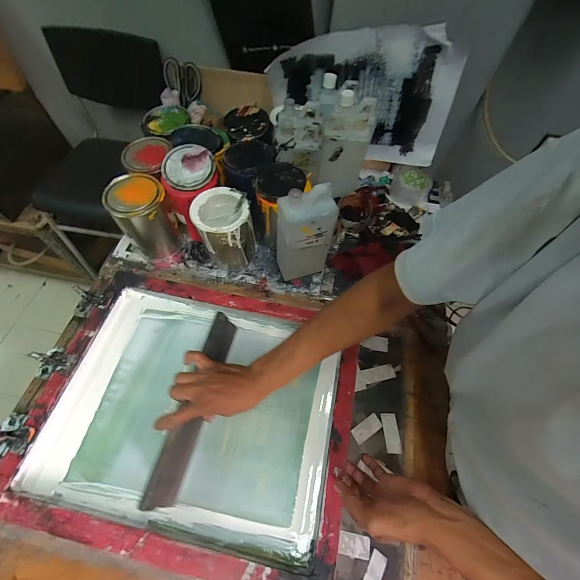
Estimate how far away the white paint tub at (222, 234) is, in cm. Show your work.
Opposite edges: (224, 186), (225, 270)
Actual size ≈ 17.7 cm
Size in pixels = sqrt((225 - 224)^2 + (270 - 186)^2) = 84 px
Focal length ≈ 280 px
Distance = focal length * actual size / size in pixels = 280 * 17.7 / 84 = 59.0 cm
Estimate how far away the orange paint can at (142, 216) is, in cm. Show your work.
Opposite edges: (119, 176), (174, 254)
Actual size ≈ 20.4 cm
Size in pixels = sqrt((174 - 119)^2 + (254 - 176)^2) = 95 px
Distance = focal length * actual size / size in pixels = 280 * 20.4 / 95 = 60.1 cm
